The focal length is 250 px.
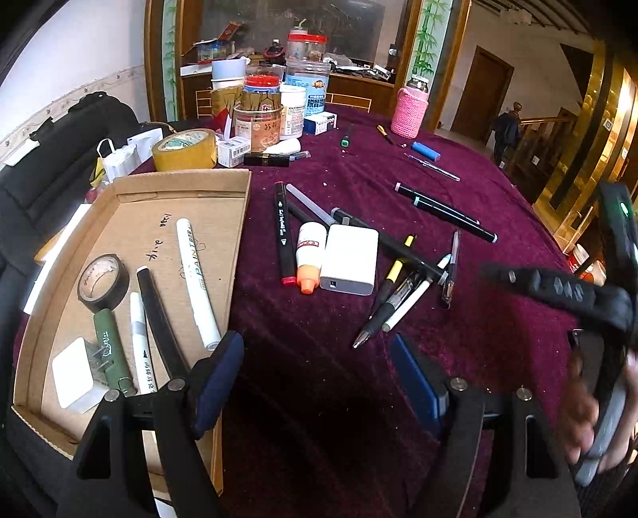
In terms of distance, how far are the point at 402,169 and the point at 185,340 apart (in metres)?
0.433

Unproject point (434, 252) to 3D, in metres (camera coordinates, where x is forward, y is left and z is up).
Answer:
(0.275, -0.142, 0.019)

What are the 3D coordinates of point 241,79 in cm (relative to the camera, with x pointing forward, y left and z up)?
(36.4, 15.1, 37.4)

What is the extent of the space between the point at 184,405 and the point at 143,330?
12.4cm

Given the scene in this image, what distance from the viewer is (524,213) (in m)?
0.425

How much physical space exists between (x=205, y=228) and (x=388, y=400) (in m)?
0.235

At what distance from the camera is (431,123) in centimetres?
110.8

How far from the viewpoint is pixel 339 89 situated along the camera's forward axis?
0.989 meters

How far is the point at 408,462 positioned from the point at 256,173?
387mm

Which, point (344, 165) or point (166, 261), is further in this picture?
point (344, 165)

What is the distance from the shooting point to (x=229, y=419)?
0.440 feet

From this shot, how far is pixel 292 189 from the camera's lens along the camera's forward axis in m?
0.308

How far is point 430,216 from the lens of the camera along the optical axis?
32.5 cm

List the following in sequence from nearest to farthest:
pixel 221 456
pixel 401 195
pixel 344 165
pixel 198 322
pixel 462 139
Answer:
pixel 221 456
pixel 198 322
pixel 401 195
pixel 344 165
pixel 462 139

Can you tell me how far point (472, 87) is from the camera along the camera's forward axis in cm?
291.9

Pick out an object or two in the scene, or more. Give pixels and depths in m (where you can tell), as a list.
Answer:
- counter (499, 191): 0.463 m
- tape roll (103, 282)
- small orange-capped bottle (309, 257): 0.212 m
- white paint marker (196, 279): 0.178 m
- red-tipped black marker (281, 235): 0.235 m

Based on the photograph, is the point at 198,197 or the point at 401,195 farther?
the point at 401,195

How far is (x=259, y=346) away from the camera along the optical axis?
0.573 ft
